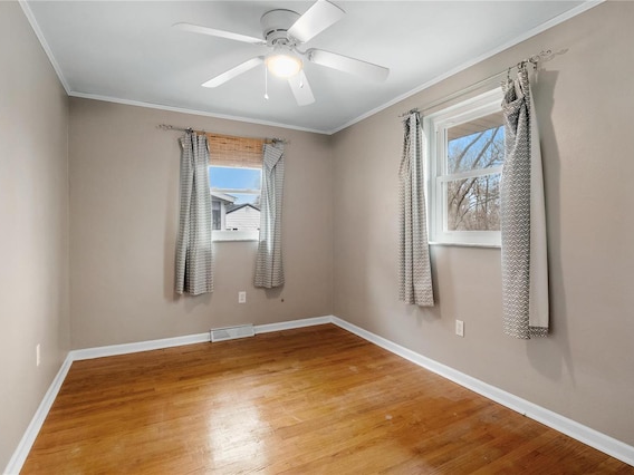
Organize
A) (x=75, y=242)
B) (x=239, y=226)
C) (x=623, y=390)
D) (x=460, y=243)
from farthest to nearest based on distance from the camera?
(x=239, y=226) → (x=75, y=242) → (x=460, y=243) → (x=623, y=390)

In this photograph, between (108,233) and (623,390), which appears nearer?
(623,390)

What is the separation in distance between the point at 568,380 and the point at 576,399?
10 cm

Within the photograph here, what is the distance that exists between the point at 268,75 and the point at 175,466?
8.72ft

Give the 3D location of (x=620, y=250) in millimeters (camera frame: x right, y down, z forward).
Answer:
(1571, 66, 1704)

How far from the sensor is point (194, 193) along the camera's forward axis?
342cm

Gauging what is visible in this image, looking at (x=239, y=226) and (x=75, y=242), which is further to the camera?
(x=239, y=226)

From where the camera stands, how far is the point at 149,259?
3.35m

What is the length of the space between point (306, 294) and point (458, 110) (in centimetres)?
260

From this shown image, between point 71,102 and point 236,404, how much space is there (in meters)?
2.97

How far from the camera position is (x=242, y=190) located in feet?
12.5

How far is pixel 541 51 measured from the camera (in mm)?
2011

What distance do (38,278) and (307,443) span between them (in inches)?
76.2

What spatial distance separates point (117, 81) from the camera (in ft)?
9.21

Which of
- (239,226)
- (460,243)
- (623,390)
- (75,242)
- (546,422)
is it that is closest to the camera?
(623,390)

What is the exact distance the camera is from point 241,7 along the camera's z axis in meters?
1.85

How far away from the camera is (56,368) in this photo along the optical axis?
100 inches

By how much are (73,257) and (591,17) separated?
4143 millimetres

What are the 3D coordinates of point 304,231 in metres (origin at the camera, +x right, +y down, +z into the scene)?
(-0.15, -0.08, 4.12)

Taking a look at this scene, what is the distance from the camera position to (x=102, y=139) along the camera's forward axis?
314 cm

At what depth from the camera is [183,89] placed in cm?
296

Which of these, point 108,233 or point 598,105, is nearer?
point 598,105

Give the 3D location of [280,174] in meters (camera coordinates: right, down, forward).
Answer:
(-0.42, -0.73, 3.88)
